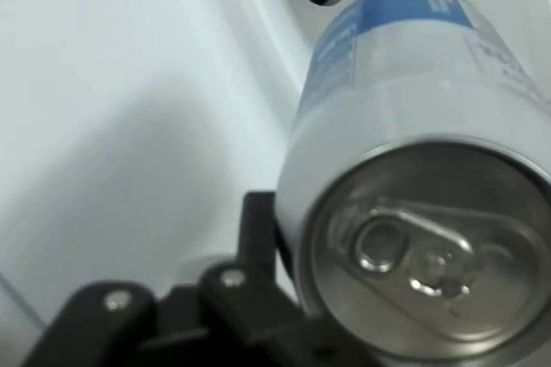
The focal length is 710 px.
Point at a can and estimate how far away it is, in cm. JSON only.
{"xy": [435, 203], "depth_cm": 14.1}
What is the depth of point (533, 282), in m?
0.143
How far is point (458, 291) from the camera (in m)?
0.145
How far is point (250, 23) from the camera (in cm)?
32.1
